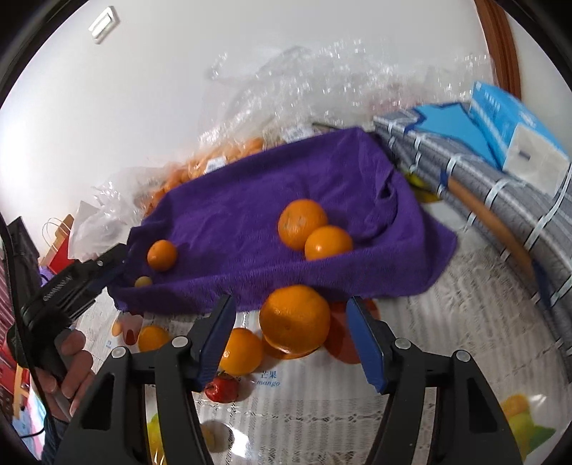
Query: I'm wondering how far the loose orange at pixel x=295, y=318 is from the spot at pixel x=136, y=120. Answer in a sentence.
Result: A straight line from the spot at pixel x=136, y=120 to the loose orange at pixel x=295, y=318 would be 571 mm long.
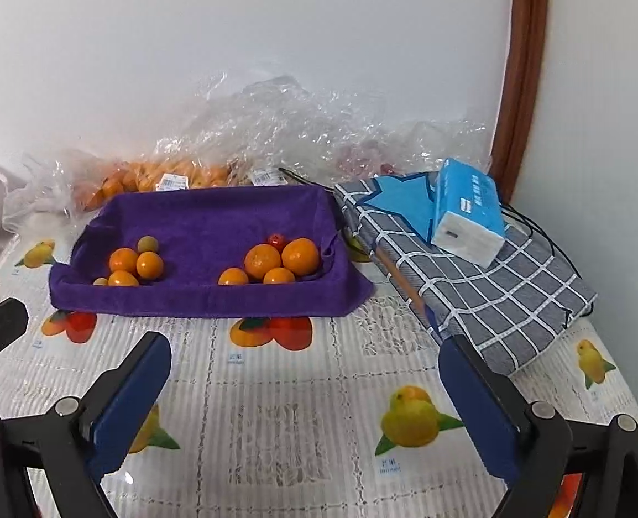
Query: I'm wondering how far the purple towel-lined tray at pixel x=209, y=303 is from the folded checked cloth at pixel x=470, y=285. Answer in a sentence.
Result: A straight line from the folded checked cloth at pixel x=470, y=285 to the purple towel-lined tray at pixel x=209, y=303 would be 292 mm long.
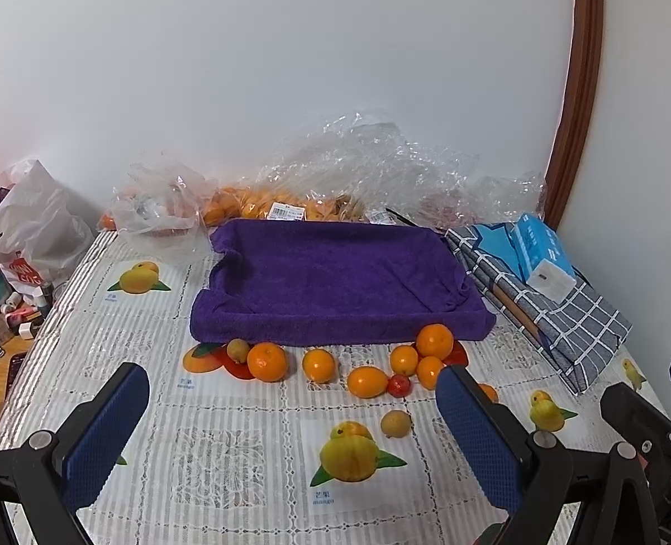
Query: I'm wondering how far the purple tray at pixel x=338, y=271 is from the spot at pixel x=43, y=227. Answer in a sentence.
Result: A straight line from the spot at pixel x=43, y=227 to the purple tray at pixel x=338, y=271 would be 509 mm long.
